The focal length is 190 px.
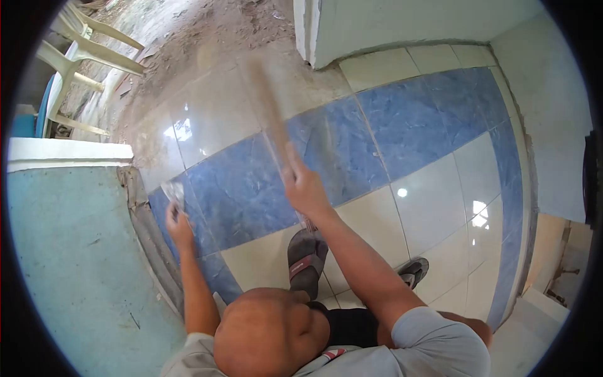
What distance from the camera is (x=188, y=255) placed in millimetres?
384

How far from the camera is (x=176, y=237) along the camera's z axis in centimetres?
39.4

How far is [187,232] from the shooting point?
16.22 inches

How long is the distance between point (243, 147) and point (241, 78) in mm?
233

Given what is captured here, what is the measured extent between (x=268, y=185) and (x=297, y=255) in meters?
0.227

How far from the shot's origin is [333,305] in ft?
1.909

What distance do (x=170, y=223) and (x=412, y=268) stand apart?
29.73 inches

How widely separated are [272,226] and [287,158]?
25.4 centimetres

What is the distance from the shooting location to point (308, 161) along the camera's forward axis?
56.6cm

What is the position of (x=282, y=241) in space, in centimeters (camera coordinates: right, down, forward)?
(-6.5, 18.9, 57.4)

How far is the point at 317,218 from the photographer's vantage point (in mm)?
371

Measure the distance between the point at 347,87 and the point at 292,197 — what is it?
0.399 metres

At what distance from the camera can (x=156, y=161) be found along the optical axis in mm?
563

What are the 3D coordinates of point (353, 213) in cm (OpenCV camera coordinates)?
(15.1, 10.2, 56.8)

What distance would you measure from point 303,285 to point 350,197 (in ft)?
0.973

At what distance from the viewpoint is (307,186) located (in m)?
0.383

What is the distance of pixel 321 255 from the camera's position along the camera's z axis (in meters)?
0.535

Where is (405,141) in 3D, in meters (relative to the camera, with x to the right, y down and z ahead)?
(0.326, -0.123, 0.549)
